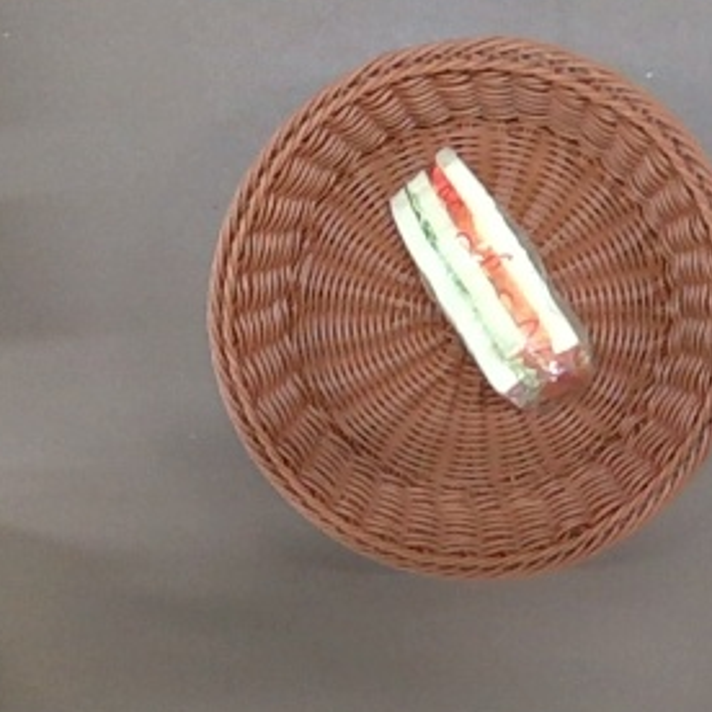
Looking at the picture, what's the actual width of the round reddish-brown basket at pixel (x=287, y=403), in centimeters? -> Around 29.2 centimeters across.
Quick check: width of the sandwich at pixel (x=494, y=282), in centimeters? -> 5.3 centimeters wide.
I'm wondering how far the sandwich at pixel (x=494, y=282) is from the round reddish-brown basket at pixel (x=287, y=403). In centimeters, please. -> Roughly 16.0 centimeters.
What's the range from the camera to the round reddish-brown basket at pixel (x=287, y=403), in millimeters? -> I'd estimate 585 millimeters.
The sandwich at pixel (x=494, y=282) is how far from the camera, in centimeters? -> I'd estimate 49.0 centimeters.
